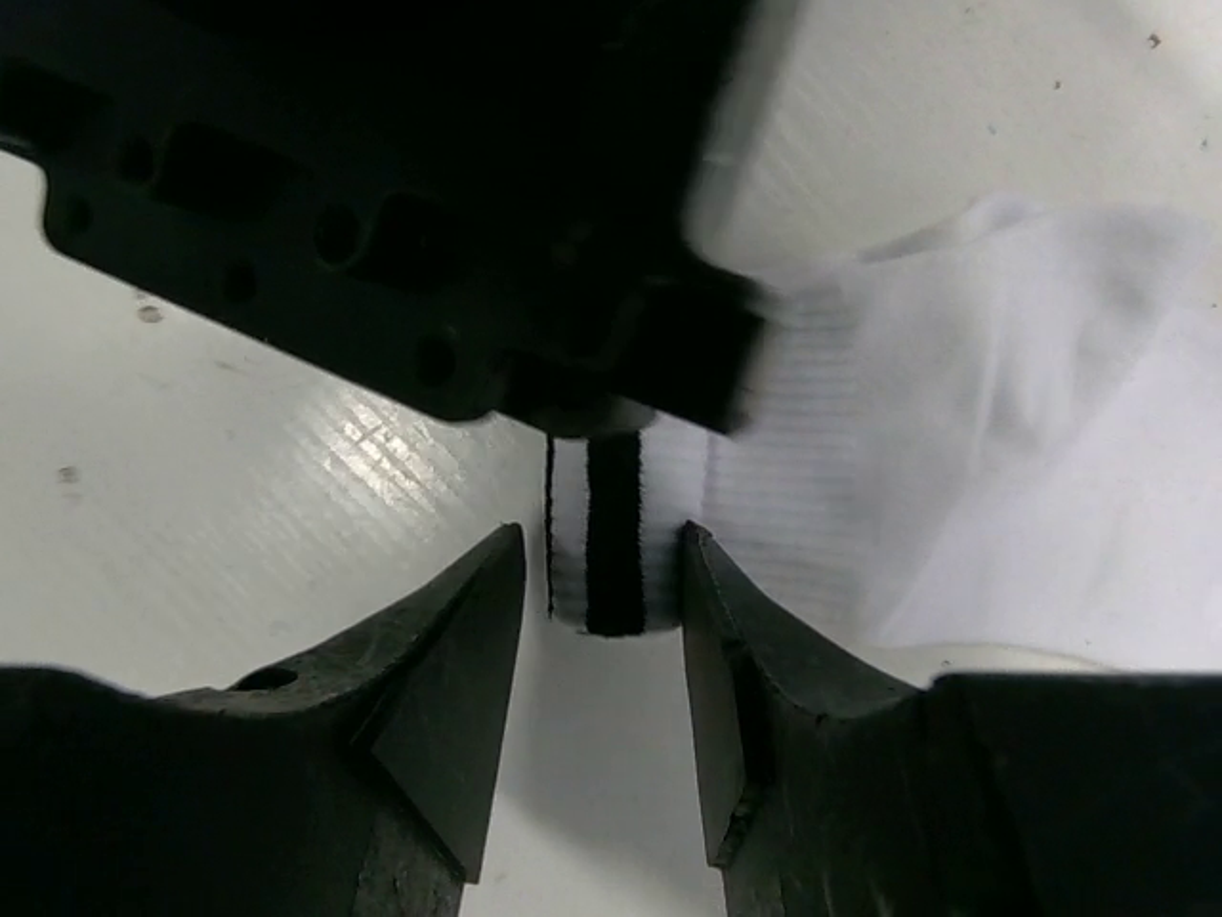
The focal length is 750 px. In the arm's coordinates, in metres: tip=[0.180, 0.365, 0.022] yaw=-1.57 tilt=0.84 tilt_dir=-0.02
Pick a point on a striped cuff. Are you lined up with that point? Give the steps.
Striped cuff: pixel (615, 545)
Spot straight below the gripper: (600, 546)
Error right in the image ≈ 0.003 m
Error up in the image ≈ 0.000 m
Image right, in the arm's axes = (cos(yaw), sin(yaw)) = (cos(-1.57), sin(-1.57)) = (0.001, -1.000)
Image up, in the arm's axes = (-sin(yaw), cos(yaw)) = (1.000, 0.001)
Move = error right × image right + error up × image up = 0.003 × (0.001, -1.000) + 0.000 × (1.000, 0.001) = (0.000, -0.003) m
Goal = tip + move = (0.180, 0.365) + (0.000, -0.003) = (0.180, 0.362) m
Length of the move = √(0.000² + (-0.003)²) = 0.003 m
Lined up (within 0.02 m)? 0.003 < 0.02, so yes
